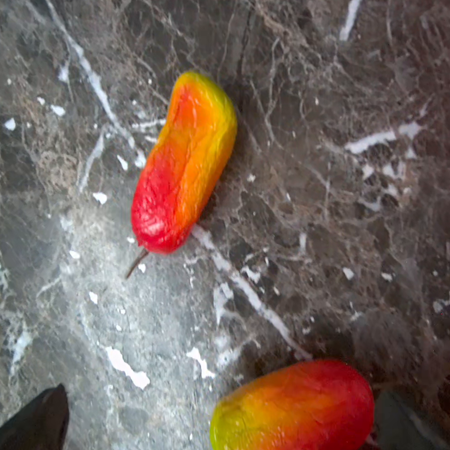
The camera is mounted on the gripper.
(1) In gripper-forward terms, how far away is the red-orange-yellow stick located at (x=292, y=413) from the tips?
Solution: around 28 mm
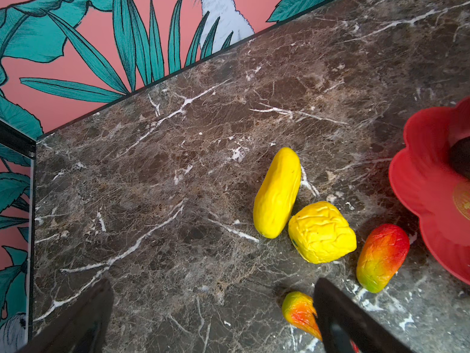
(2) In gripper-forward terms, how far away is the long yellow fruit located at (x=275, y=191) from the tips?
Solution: around 169 mm
